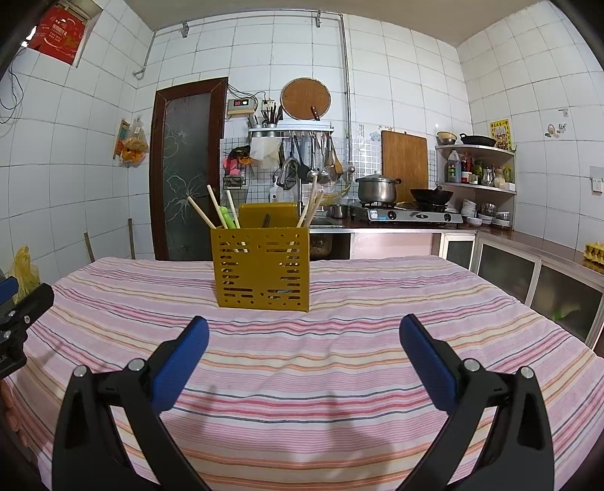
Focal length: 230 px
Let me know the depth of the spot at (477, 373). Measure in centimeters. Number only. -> 5.4
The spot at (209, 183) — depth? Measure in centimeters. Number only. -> 159.2
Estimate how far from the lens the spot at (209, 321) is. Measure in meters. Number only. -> 0.306
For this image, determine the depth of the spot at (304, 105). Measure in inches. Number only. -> 58.6
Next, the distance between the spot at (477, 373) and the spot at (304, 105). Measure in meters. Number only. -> 1.804
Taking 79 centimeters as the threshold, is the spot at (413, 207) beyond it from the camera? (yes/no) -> yes
